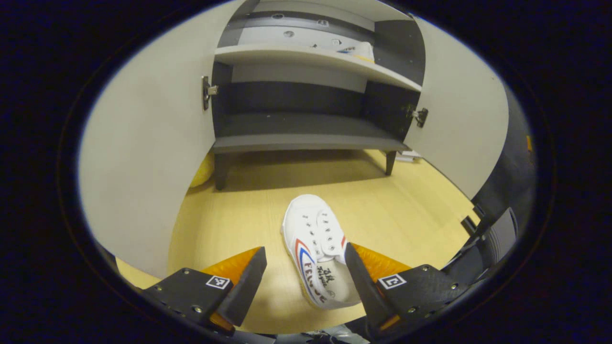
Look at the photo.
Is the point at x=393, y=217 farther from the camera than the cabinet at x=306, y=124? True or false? False.
